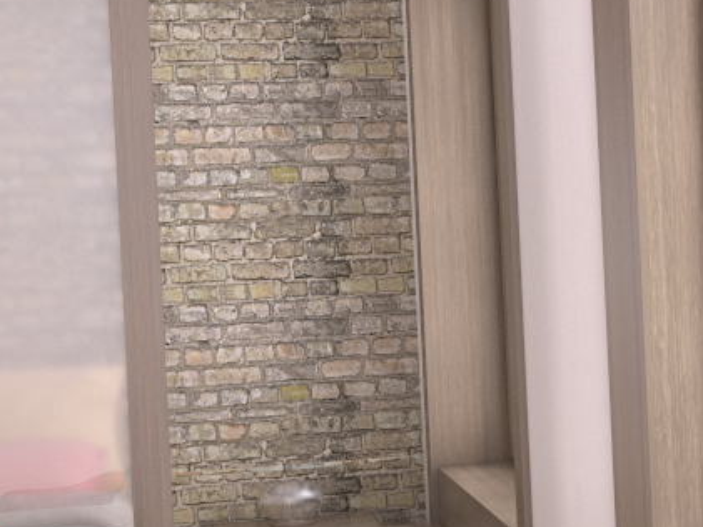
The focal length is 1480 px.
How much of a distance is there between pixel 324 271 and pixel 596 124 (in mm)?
3039

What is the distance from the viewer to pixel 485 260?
6496 millimetres

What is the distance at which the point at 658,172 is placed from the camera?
154 inches

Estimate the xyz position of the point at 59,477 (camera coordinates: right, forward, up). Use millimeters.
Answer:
(-753, 3961, -558)

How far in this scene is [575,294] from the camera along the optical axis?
159 inches

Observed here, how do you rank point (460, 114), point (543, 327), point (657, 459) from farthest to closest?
point (460, 114) → point (543, 327) → point (657, 459)

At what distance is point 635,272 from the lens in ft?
12.6

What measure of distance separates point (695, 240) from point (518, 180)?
69cm

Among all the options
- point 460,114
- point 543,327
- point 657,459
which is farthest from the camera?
point 460,114

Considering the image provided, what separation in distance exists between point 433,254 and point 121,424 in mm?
2711

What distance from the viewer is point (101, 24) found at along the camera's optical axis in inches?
156

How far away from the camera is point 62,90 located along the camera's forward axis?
3.96 m

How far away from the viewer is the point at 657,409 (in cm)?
387

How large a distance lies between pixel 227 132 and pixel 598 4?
3.16 meters

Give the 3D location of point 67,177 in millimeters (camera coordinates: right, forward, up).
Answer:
(-732, 3966, 224)

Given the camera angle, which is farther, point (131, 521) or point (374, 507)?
point (374, 507)

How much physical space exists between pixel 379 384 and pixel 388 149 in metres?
1.09

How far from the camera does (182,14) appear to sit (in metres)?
6.81

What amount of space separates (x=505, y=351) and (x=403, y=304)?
62cm

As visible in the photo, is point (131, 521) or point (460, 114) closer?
point (131, 521)

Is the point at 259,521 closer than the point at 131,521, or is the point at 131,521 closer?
the point at 131,521

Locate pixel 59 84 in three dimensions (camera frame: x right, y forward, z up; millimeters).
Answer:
(-753, 3964, 467)

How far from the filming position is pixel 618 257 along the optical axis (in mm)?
3889
